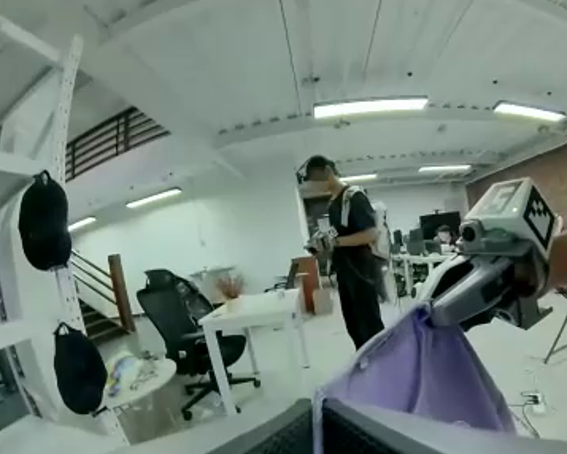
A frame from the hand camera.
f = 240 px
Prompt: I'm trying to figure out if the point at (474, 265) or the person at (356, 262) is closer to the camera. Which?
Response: the point at (474, 265)

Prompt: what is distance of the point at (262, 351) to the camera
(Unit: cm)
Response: 245.1 centimeters

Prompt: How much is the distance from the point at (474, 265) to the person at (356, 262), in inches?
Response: 46.1 inches

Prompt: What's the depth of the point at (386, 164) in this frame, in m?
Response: 4.686 meters

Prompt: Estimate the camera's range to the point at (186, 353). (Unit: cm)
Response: 141.6 centimeters

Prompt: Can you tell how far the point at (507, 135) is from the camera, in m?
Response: 3.323 meters

